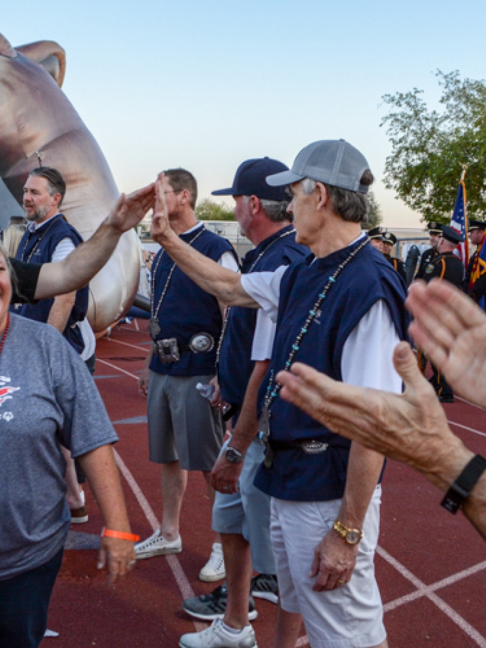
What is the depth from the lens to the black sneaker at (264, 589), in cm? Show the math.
Edge pixels: (274, 574), (274, 604)
Actual span across the view: about 16.7 cm
Apparent span = 604 - 574 = 30 px
Focal length: about 660 px
Distance from the camera = focal length * actual span / apparent span = 660 * 16.7 / 30 = 367.4 cm
